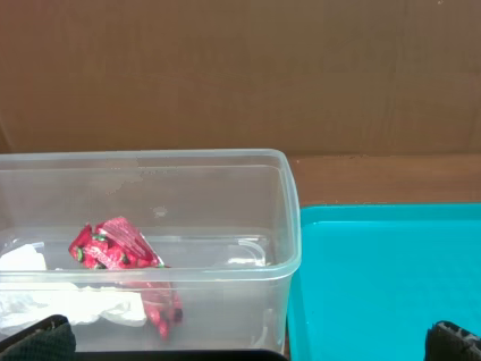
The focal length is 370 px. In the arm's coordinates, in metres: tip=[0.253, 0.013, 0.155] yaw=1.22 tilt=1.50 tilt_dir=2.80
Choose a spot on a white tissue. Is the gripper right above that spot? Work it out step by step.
White tissue: pixel (22, 301)
Going straight down, the gripper lands: below the image
Error right in the image ≈ -0.173 m
Error up in the image ≈ 0.132 m
Image right, in the arm's axes = (cos(yaw), sin(yaw)) = (cos(1.22), sin(1.22)) = (0.344, 0.939)
Image up, in the arm's axes = (-sin(yaw), cos(yaw)) = (-0.939, 0.344)
Move = error right * image right + error up * image up = -0.173 * (0.344, 0.939) + 0.132 * (-0.939, 0.344) = (-0.183, -0.117) m
New position = tip + move = (0.253, 0.013) + (-0.183, -0.117) = (0.070, -0.104) m
Distance to move = sqrt((-0.183)^2 + (-0.117)^2) = 0.217 m
Lined up (within 0.02 m)? 0.217 >= 0.02, so no
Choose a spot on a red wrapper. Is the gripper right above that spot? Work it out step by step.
Red wrapper: pixel (112, 249)
Going straight down, the gripper lands: below the image
Error right in the image ≈ -0.132 m
Error up in the image ≈ 0.205 m
Image right, in the arm's axes = (cos(yaw), sin(yaw)) = (cos(1.22), sin(1.22)) = (0.344, 0.939)
Image up, in the arm's axes = (-sin(yaw), cos(yaw)) = (-0.939, 0.344)
Move = error right * image right + error up * image up = -0.132 * (0.344, 0.939) + 0.205 * (-0.939, 0.344) = (-0.238, -0.053) m
New position = tip + move = (0.253, 0.013) + (-0.238, -0.053) = (0.015, -0.040) m
Distance to move = sqrt((-0.238)^2 + (-0.053)^2) = 0.244 m
Lined up (within 0.02 m)? 0.244 >= 0.02, so no
